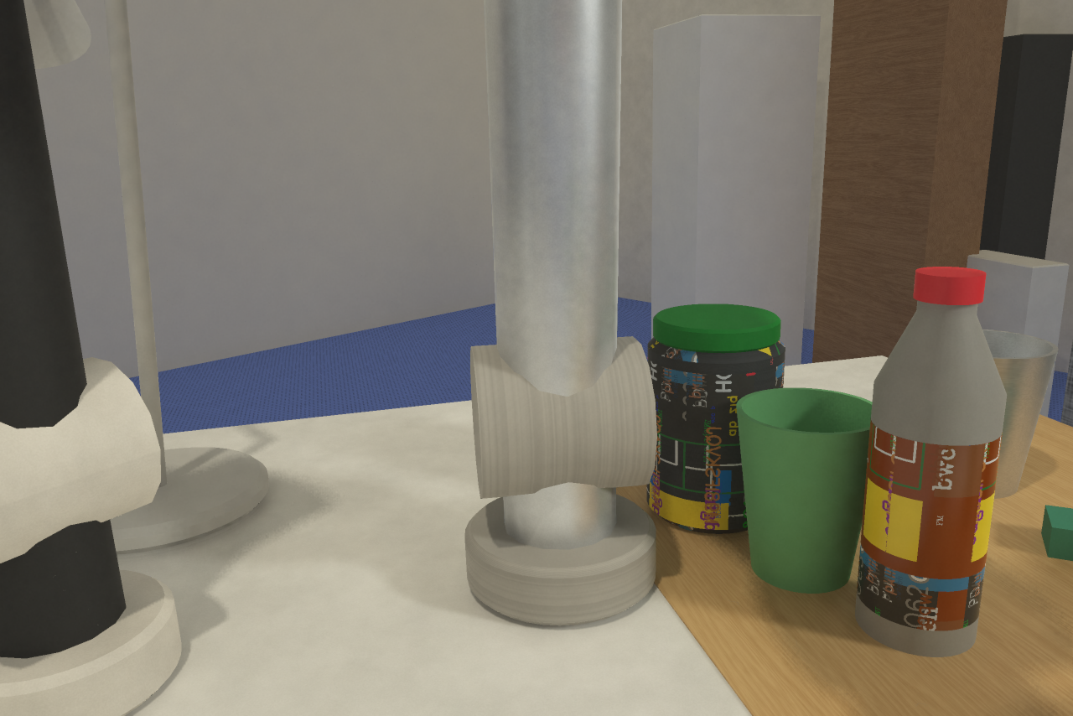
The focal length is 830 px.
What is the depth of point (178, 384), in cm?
315.8
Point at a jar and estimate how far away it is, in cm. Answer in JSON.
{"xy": [702, 408], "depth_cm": 51.7}
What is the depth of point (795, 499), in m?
0.452
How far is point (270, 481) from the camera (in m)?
0.652
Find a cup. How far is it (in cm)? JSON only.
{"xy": [804, 484], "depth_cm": 44.7}
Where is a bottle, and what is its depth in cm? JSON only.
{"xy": [931, 474], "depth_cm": 38.9}
